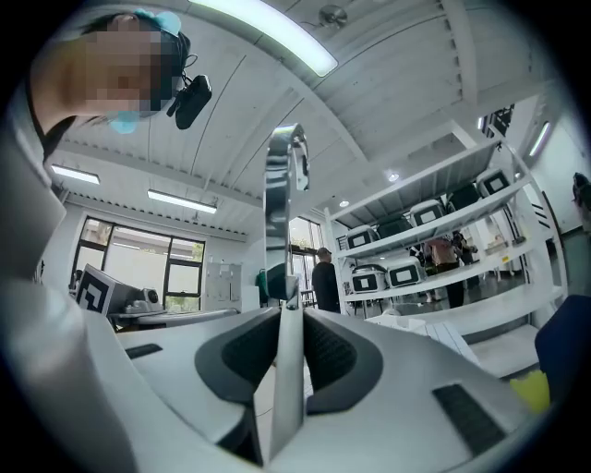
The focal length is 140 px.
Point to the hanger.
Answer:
(282, 185)

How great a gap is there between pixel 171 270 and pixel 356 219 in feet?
12.760

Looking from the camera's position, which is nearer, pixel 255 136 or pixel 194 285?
pixel 255 136

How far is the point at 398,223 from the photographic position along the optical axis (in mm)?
1058

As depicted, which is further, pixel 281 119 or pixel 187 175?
pixel 187 175

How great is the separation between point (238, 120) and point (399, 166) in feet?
13.318

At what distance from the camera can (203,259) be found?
310.3cm

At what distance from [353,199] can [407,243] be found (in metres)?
4.064

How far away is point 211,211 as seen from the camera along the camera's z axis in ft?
6.715

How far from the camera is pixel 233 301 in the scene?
9.292 ft

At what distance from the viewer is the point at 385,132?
1.403 meters

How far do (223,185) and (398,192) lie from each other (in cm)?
238.2

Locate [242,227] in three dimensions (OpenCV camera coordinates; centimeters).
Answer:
(-136.3, -21.2, 350.1)

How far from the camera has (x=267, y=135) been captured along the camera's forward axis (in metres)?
1.415

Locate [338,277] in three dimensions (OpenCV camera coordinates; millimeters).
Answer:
(406, 388, 1229)

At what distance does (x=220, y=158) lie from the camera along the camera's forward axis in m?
1.590

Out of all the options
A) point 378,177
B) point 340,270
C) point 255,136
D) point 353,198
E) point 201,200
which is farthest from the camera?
point 353,198

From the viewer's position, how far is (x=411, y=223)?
3.297ft
